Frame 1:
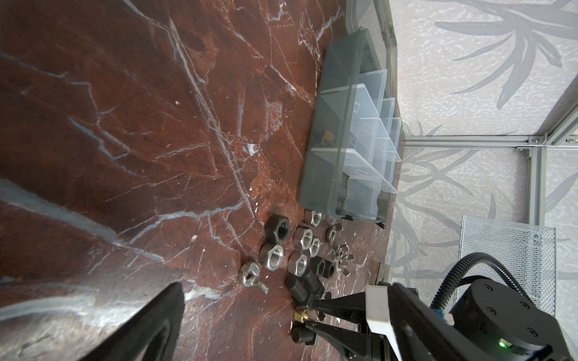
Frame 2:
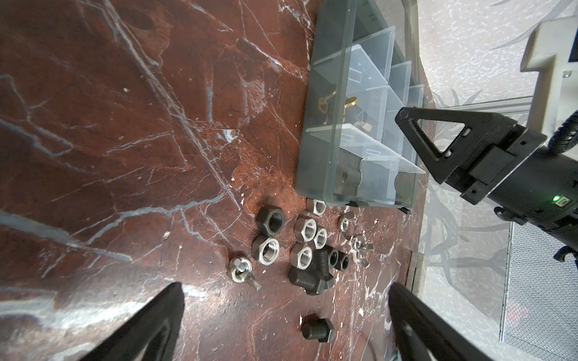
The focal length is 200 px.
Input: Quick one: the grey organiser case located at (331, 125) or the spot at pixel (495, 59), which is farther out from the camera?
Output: spot at pixel (495, 59)
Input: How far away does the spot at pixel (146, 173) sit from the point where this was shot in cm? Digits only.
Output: 12.3
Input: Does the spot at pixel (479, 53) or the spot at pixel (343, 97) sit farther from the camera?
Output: spot at pixel (479, 53)
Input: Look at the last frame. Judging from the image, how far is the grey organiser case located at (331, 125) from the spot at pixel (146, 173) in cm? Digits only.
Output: 14.5
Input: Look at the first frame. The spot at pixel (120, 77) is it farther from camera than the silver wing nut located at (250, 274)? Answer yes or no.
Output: No
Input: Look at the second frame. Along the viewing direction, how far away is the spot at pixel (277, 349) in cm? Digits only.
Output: 22.0
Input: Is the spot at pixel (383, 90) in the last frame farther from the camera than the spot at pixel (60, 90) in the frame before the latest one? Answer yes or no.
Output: Yes
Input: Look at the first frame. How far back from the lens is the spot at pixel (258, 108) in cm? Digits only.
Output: 17.6
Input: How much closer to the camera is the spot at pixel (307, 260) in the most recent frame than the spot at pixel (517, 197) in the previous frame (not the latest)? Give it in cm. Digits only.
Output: 41.9
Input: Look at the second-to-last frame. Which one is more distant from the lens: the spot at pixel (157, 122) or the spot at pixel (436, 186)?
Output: spot at pixel (436, 186)
